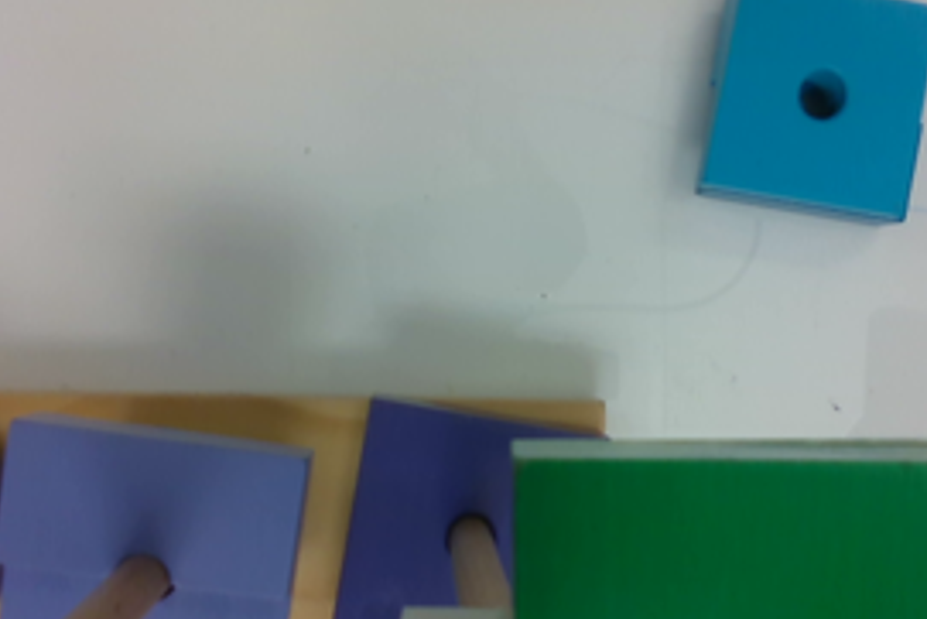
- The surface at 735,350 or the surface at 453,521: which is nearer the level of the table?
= surface at 735,350
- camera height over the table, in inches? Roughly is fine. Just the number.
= 14
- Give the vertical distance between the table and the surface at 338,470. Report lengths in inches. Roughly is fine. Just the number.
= 1
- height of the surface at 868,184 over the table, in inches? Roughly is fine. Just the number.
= 1
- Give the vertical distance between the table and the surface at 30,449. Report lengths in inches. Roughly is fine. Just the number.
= 4
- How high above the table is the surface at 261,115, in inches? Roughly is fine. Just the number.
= 0
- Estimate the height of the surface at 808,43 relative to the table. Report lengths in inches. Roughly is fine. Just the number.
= 1
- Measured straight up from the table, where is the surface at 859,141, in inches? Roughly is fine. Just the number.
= 1
